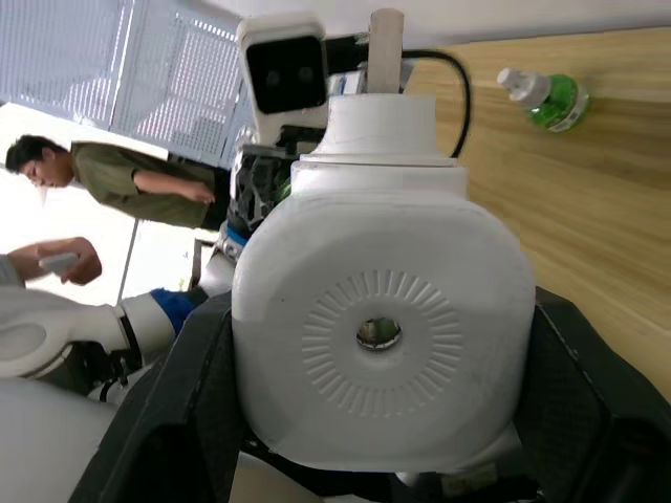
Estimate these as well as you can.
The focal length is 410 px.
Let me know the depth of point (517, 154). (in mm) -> 444 millimeters
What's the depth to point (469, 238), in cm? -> 6.9 centimeters
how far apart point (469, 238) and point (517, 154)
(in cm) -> 42.8 centimeters
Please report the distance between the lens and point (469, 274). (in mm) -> 70 millimeters
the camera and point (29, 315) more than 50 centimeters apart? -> no
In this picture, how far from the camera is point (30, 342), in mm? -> 274 millimeters
